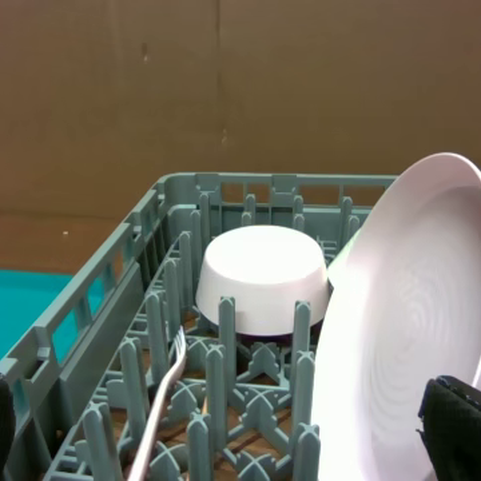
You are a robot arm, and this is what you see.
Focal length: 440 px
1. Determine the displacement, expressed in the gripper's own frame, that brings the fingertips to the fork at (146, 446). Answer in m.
Using the gripper's own axes, the move from the fingertips to the fork at (146, 446) is 0.043 m to the left, 0.147 m down and 0.109 m forward.
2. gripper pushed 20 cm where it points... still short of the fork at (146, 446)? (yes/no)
no
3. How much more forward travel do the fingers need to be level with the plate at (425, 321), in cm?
Along the gripper's pointing direction, the plate at (425, 321) lies ahead of the fingertips by 12.8 cm.
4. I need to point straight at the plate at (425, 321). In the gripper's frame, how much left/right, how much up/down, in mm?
To line the gripper up with the plate at (425, 321) in its own frame, it should move 114 mm to the right and 70 mm down.
